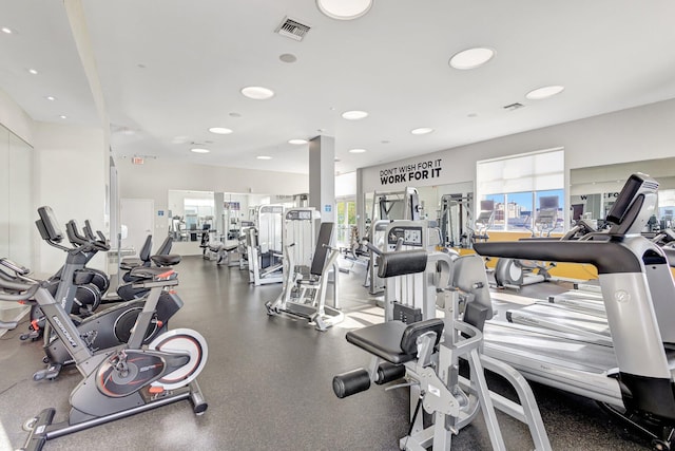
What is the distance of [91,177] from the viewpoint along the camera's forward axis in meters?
5.00

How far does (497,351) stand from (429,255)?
3.80ft

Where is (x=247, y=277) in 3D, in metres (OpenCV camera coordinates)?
(-2.14, 1.23, 7.27)

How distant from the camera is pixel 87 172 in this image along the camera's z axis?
499 centimetres

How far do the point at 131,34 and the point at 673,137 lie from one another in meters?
7.98

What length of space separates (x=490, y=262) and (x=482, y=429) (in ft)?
21.2

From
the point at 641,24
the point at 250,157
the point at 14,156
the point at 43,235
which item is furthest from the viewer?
the point at 250,157

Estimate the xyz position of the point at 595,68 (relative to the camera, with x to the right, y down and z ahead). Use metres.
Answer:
(3.36, -2.04, 3.97)

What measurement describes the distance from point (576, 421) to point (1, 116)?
6311 mm

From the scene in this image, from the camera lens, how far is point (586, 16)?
2951 mm

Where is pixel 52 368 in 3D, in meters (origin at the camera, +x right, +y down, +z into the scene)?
(-2.40, 1.20, 2.57)

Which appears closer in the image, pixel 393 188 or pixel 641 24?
pixel 641 24

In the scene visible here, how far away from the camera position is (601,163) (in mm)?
5855

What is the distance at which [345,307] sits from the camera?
15.3 ft

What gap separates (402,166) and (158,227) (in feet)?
27.3

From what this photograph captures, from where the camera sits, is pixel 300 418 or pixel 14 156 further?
pixel 14 156

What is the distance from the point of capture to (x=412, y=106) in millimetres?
5242

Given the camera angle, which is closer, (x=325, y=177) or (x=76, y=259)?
(x=76, y=259)

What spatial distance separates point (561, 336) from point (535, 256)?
1.81 m

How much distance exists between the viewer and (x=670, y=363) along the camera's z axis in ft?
5.34

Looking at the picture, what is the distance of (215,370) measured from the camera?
2688mm

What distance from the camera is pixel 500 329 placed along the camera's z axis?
289 cm

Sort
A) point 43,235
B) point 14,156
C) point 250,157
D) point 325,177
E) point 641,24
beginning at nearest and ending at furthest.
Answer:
point 43,235 → point 641,24 → point 14,156 → point 325,177 → point 250,157
